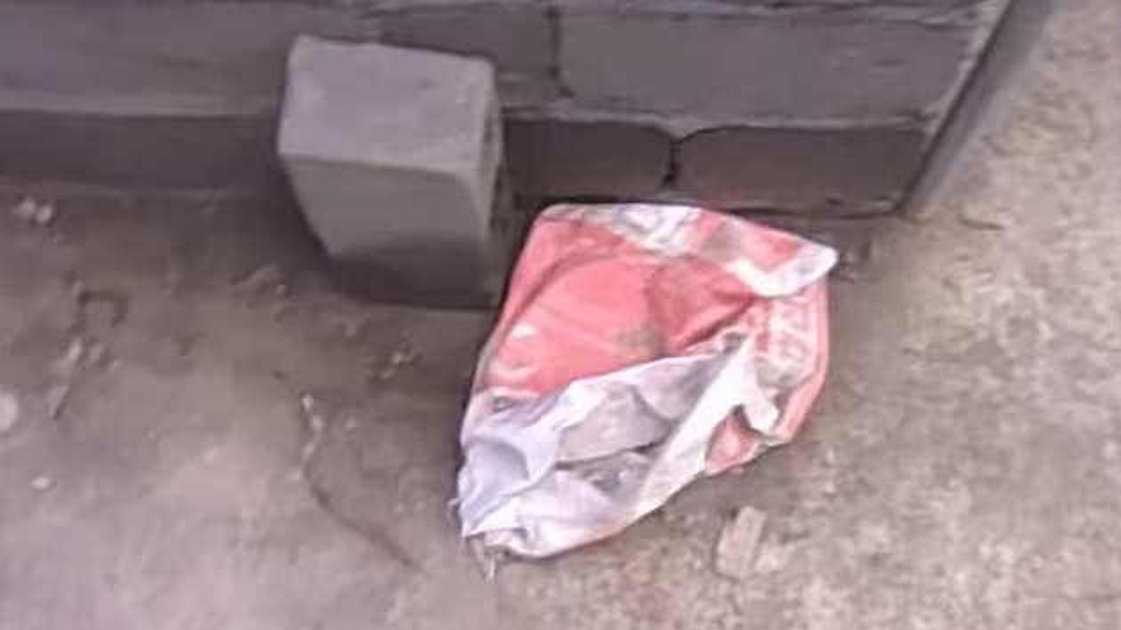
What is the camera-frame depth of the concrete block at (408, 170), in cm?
130.5
